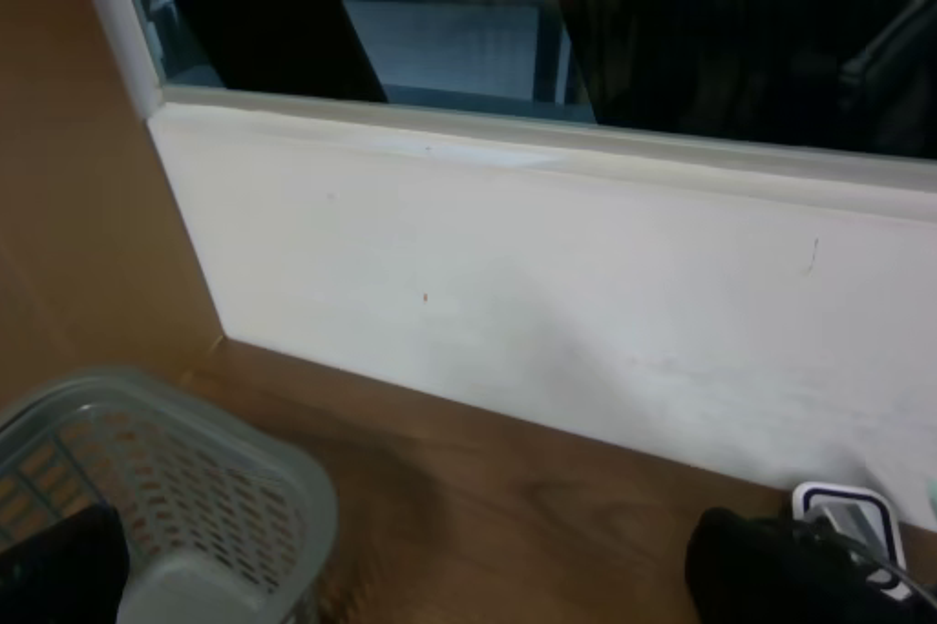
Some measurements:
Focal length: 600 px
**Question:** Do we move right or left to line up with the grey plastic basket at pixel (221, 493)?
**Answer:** left

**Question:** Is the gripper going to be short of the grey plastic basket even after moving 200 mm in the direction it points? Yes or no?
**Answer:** yes

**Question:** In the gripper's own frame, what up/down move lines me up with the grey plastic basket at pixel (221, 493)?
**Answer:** down by 273 mm

